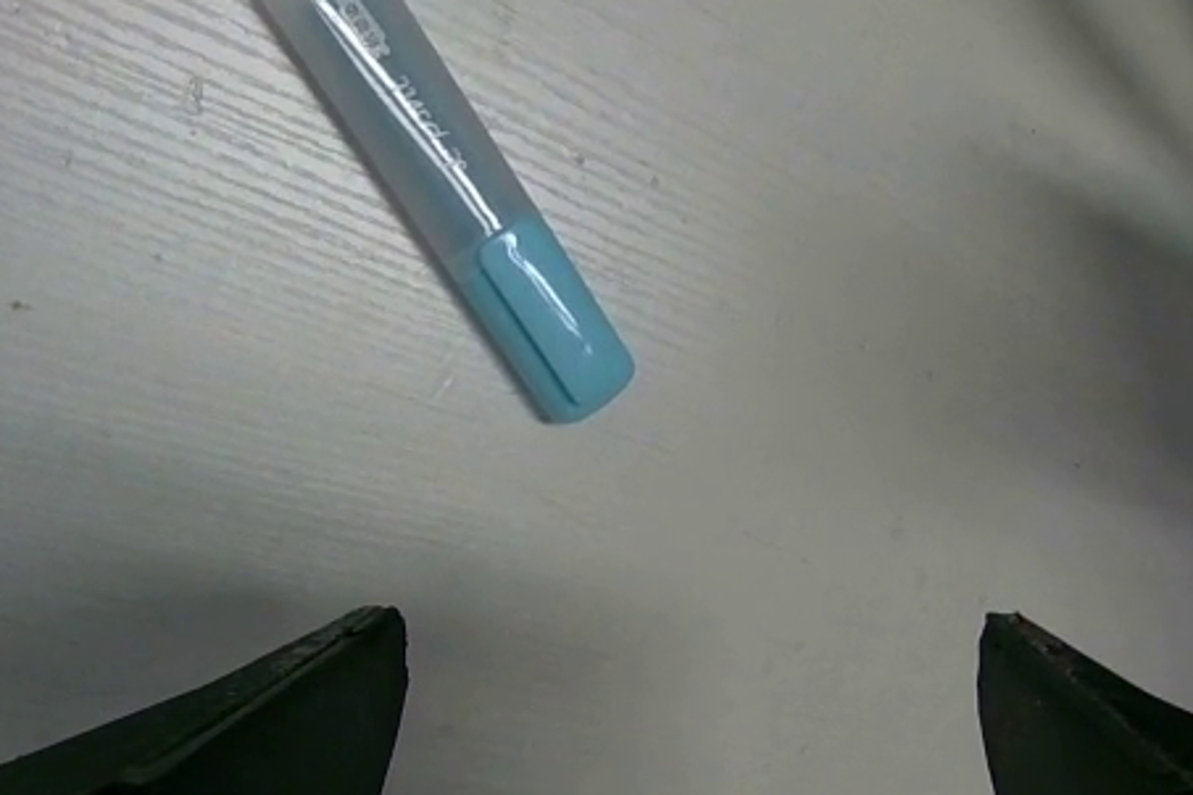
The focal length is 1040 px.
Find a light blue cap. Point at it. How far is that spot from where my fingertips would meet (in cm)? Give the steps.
Where the fingertips would meet: pixel (685, 634), depth ≈ 14.9 cm
Light blue cap: pixel (535, 309), depth ≈ 22.3 cm
Ahead = object depth - fingertip depth = 22.3 - 14.9 = 7.4 cm
Right of the fingertips ≈ -3.5 cm
Down from the fingertips ≈ -6.2 cm
Straight-line distance = √(ahead² + right² + down²) = √(7.4² + (-3.5)² + (-6.2)²) = 10.3 cm
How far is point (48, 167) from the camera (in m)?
0.19
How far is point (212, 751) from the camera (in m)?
0.10
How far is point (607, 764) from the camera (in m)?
0.27
